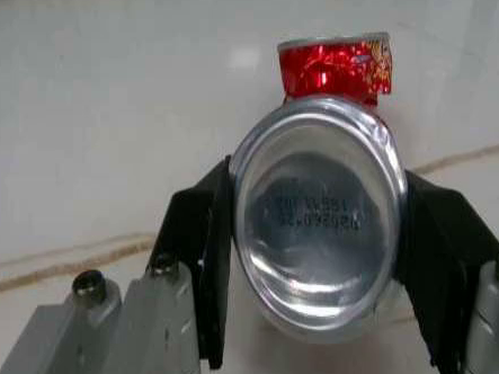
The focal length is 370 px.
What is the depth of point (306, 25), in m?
0.297
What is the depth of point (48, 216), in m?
0.184
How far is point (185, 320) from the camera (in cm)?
8.5
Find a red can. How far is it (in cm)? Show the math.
Pixel: (350, 68)
Opposite edges: (282, 77), (391, 67)
Size in the image = √((391 - 282)² + (77 - 67)²) = 109 px
True size ≈ 4.9 cm
Depth = focal length × true size / size in the image = 370 × 4.9 / 109 = 16.6 cm
